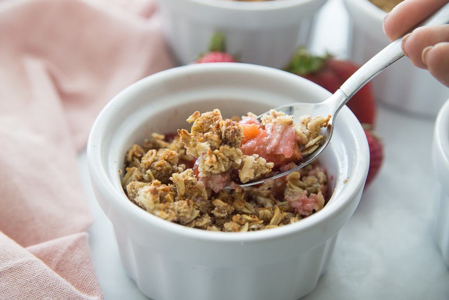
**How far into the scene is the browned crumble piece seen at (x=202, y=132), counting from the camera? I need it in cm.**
26.6 cm

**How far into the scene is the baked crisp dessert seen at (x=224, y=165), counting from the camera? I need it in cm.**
25.7 cm

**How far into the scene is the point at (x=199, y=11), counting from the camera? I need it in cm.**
35.7 cm

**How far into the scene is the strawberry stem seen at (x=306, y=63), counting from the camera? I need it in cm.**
35.1 cm

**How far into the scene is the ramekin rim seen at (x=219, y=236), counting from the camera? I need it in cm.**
23.6 cm

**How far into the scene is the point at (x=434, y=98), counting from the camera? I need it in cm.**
36.8 cm

